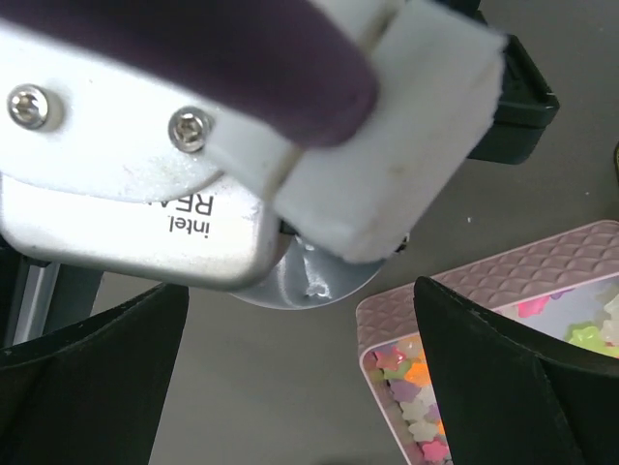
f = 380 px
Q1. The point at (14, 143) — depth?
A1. The z-distance from the camera to the point at (14, 143) is 0.046 metres.

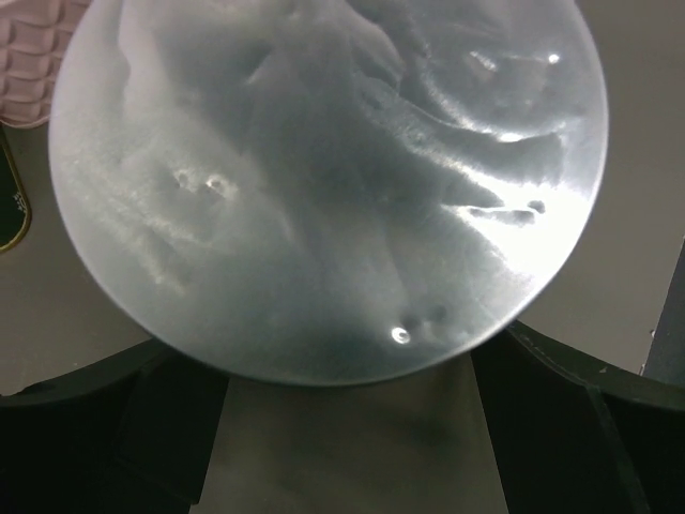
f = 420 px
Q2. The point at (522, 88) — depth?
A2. The z-distance from the camera to the point at (522, 88) is 0.070 metres.

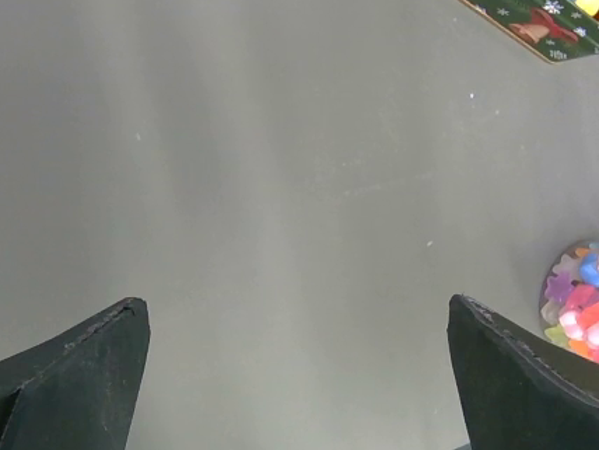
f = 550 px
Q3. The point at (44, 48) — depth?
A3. The z-distance from the camera to the point at (44, 48) is 0.251 metres.

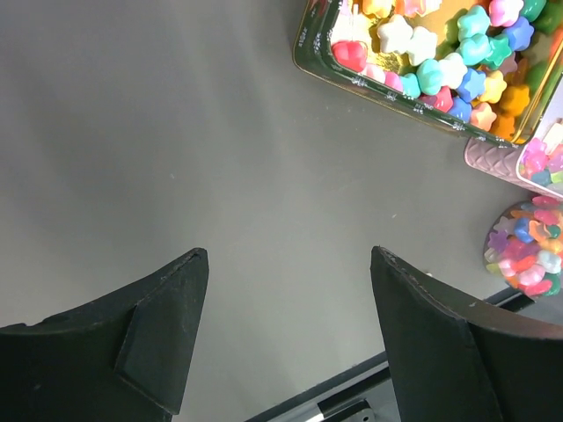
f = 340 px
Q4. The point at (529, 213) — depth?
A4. The z-distance from the camera to the point at (529, 213) is 0.315 metres.

